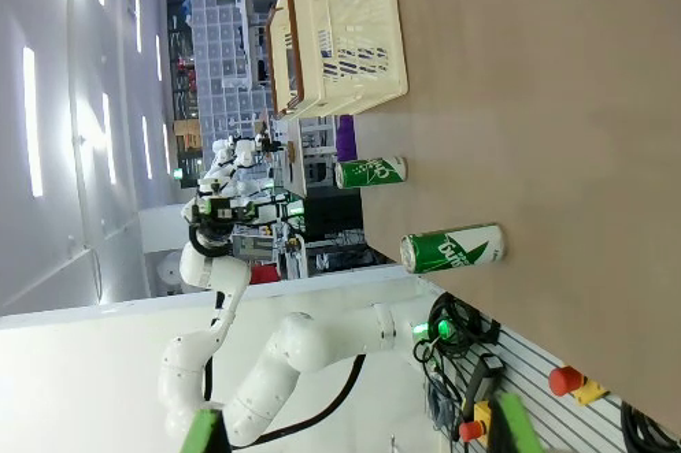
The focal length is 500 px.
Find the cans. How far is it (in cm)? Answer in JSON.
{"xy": [369, 171], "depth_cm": 93.6}
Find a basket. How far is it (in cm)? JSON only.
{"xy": [335, 40], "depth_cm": 82.6}
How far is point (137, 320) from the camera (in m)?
1.94
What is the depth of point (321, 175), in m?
3.75
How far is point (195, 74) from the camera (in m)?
6.57
